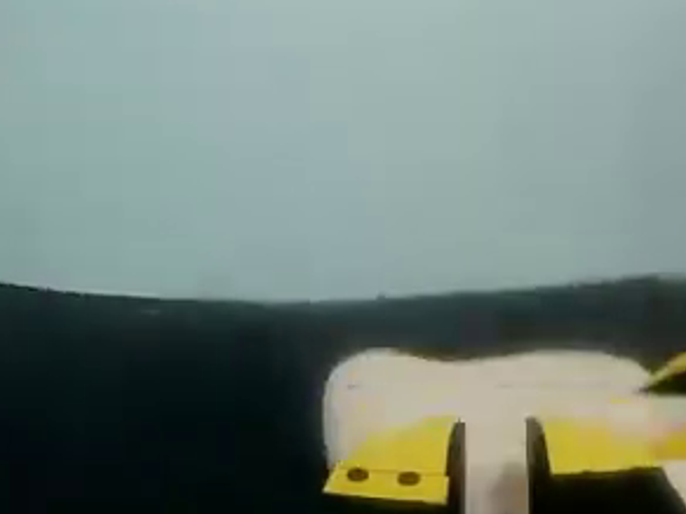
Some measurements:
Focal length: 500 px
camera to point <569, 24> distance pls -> 25.1 in
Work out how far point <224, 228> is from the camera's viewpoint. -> 23.8 in
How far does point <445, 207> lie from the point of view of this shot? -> 25.6 in
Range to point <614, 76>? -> 26.1 in
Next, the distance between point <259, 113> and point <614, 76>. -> 21.4 in
